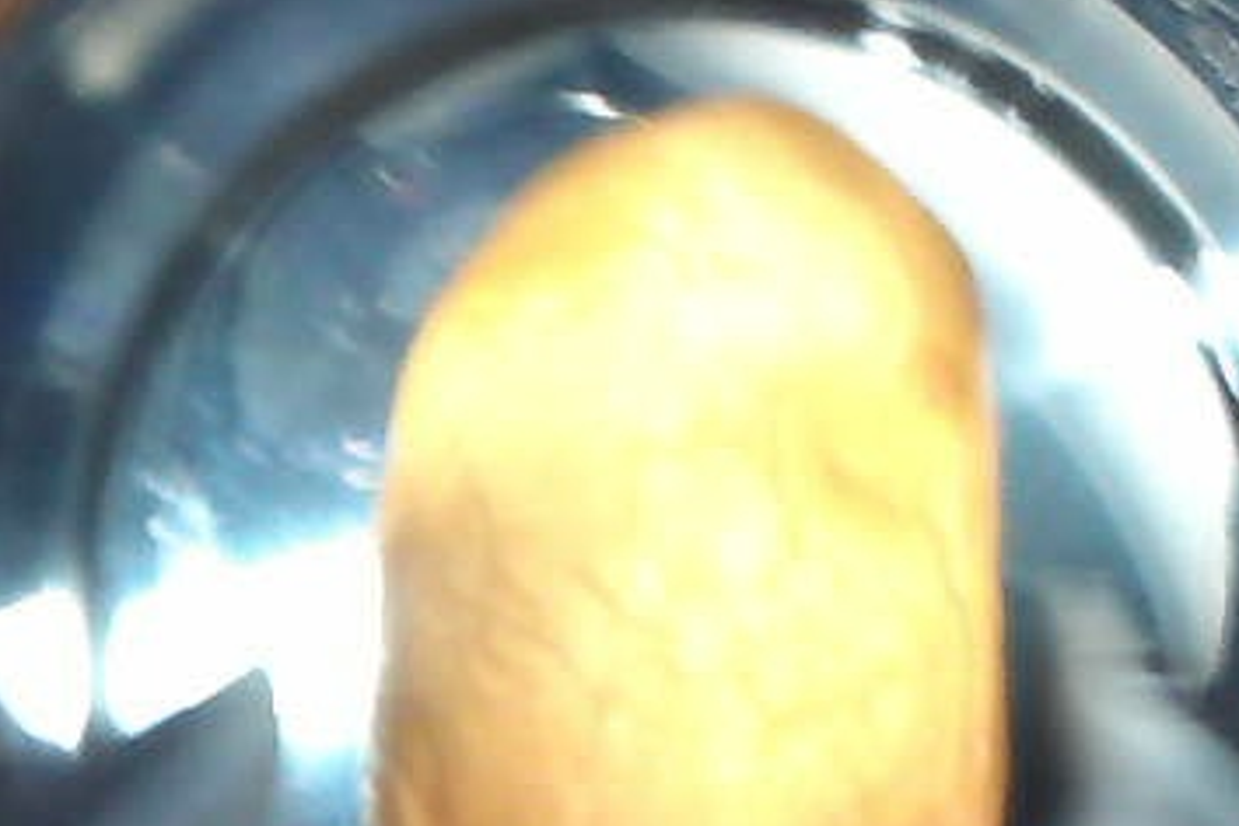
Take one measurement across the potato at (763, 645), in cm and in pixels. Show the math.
Physical size ≈ 4.4 cm
Opposite edges: (383, 645), (1002, 645)
Apparent size = 1002 - 383 = 619 px
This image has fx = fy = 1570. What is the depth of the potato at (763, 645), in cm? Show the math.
Distance from the camera = focal length · physical size / apparent size = 1570 · 4.4 / 619 = 11.2 cm
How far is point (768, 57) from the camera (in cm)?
18.7
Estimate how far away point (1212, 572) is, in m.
0.181
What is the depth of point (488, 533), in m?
0.107
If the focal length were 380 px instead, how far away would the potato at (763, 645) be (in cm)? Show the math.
Distance from the camera = focal length · physical size / apparent size = 380 · 4.4 / 619 = 2.7 cm
